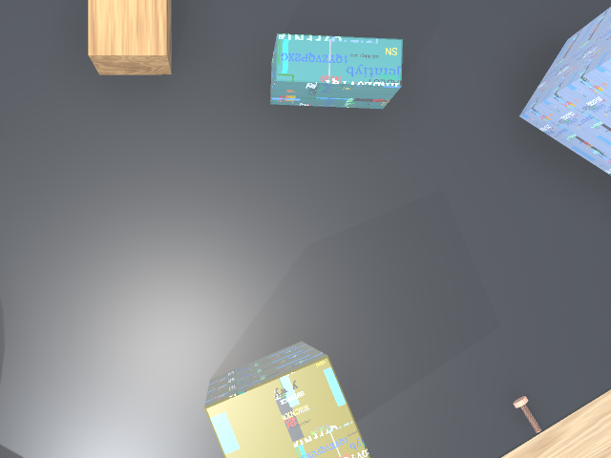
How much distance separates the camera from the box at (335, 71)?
687 mm.
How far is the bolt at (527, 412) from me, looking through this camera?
760 mm.
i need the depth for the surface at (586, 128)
718 mm.
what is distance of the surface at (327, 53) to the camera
687 mm.
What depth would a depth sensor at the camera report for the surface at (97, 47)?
701 mm.
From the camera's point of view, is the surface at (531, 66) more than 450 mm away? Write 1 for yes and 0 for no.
1
